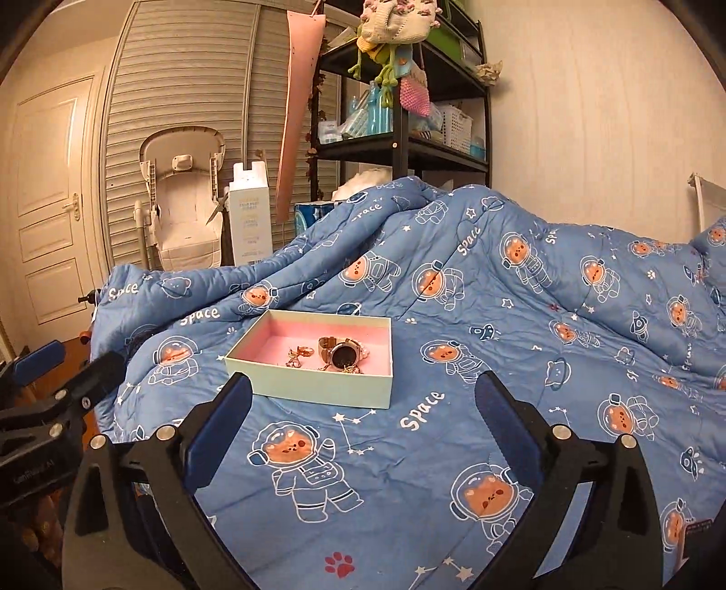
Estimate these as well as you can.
From where the camera sits, does point (345, 105) lie nearer than point (500, 197)? Return a boolean.
false
How far back from the lens is point (472, 226) (inches)?
Point (472, 226) sits about 20.5 inches away.
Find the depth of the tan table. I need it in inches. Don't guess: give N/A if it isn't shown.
N/A
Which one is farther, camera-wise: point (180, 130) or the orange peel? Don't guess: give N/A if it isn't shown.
N/A
Locate a watch with one point. Don't guess: give N/A if it isn't shown.
(341, 356)
